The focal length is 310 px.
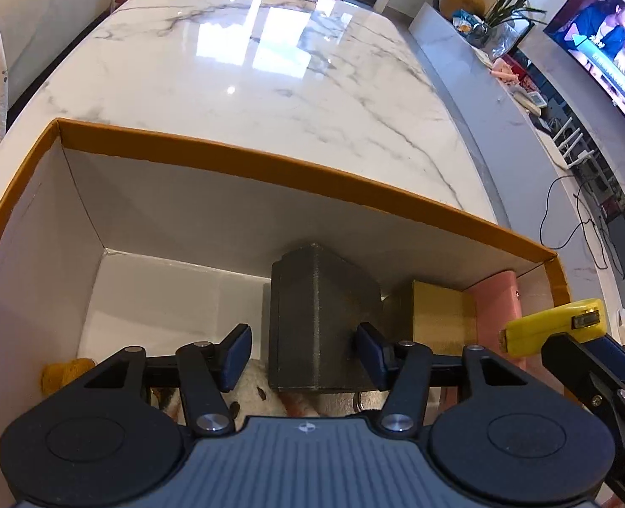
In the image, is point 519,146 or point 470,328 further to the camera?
point 519,146

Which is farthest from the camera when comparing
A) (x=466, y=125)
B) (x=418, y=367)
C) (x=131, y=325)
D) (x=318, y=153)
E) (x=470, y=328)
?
(x=466, y=125)

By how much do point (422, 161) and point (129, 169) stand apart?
1.090 feet

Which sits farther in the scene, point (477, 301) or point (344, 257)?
point (477, 301)

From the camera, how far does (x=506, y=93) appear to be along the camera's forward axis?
1.120m

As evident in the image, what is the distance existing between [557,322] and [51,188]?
23.3cm

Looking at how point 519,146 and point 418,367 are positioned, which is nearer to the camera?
point 418,367

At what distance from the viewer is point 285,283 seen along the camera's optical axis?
0.156 m

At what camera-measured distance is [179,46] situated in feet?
1.035

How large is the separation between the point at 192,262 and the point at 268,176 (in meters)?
0.103

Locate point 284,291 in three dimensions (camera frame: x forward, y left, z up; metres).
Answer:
(0.153, 0.014, -0.018)

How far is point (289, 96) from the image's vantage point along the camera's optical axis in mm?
329

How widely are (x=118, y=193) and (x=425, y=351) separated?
0.496 feet

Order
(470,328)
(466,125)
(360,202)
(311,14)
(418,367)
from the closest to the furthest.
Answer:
(418,367) → (360,202) → (470,328) → (311,14) → (466,125)

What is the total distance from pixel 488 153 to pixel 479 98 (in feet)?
1.065

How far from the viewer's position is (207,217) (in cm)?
15.2

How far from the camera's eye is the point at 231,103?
0.960ft

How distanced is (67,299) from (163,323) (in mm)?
65

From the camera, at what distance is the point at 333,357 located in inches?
5.17

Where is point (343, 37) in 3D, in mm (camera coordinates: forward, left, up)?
(473, -59, 394)

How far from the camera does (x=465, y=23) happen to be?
54.67 inches

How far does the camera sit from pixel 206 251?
18.4 centimetres

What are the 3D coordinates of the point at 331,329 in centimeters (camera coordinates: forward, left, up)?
(13.9, -0.8, -3.4)
